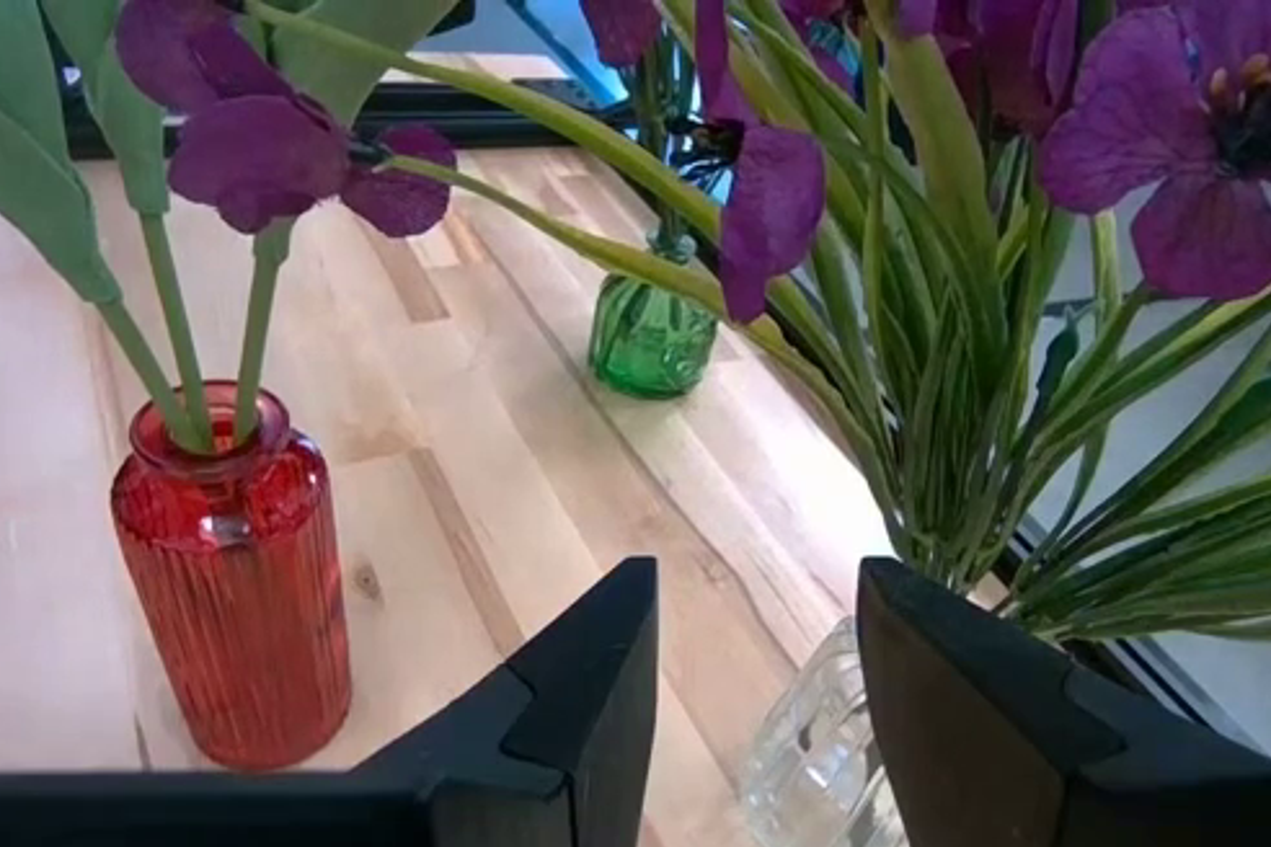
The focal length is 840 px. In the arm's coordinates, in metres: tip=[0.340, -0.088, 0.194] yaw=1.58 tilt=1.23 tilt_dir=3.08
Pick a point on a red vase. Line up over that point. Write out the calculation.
Red vase: at (223, 517)
Going straight down, the gripper lands: below the picture
Gap right in the picture ≈ -0.117 m
Gap up in the picture ≈ 0.080 m
Picture right, in the arm's axes = (cos(yaw), sin(yaw)) = (cos(1.58), sin(1.58)) = (-0.009, 1.000)
Picture up, in the arm's axes = (-sin(yaw), cos(yaw)) = (-1.000, -0.009)
Move = gap right * picture right + gap up * picture up = -0.117 * (-0.009, 1.000) + 0.080 * (-1.000, -0.009) = (-0.079, -0.118) m
New position = tip + move = (0.340, -0.088) + (-0.079, -0.118) = (0.261, -0.206) m
Length of the move = sqrt((-0.079)^2 + (-0.118)^2) = 0.142 m
Already lined up (within 0.02 m)? 0.142 >= 0.02, so no
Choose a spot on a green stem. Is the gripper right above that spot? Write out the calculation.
Green stem: at (153, 231)
Going straight down, the gripper lands: below the picture
Gap right in the picture ≈ -0.132 m
Gap up in the picture ≈ 0.103 m
Picture right, in the arm's axes = (cos(yaw), sin(yaw)) = (cos(1.58), sin(1.58)) = (-0.009, 1.000)
Picture up, in the arm's axes = (-sin(yaw), cos(yaw)) = (-1.000, -0.009)
Move = gap right * picture right + gap up * picture up = -0.132 * (-0.009, 1.000) + 0.103 * (-1.000, -0.009) = (-0.102, -0.133) m
New position = tip + move = (0.340, -0.088) + (-0.102, -0.133) = (0.238, -0.221) m
Length of the move = sqrt((-0.102)^2 + (-0.133)^2) = 0.168 m
Lined up (within 0.02 m)? 0.168 >= 0.02, so no
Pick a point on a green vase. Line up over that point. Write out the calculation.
Green vase: at (654, 326)
Going straight down, the gripper lands: below the picture
Gap right in the picture ≈ -0.004 m
Gap up in the picture ≈ 0.307 m
Picture right, in the arm's axes = (cos(yaw), sin(yaw)) = (cos(1.58), sin(1.58)) = (-0.009, 1.000)
Picture up, in the arm's axes = (-sin(yaw), cos(yaw)) = (-1.000, -0.009)
Move = gap right * picture right + gap up * picture up = -0.004 * (-0.009, 1.000) + 0.307 * (-1.000, -0.009) = (-0.307, -0.007) m
New position = tip + move = (0.340, -0.088) + (-0.307, -0.007) = (0.033, -0.095) m
Length of the move = sqrt((-0.307)^2 + (-0.007)^2) = 0.307 m
Already lined up (within 0.02 m)? 0.307 >= 0.02, so no
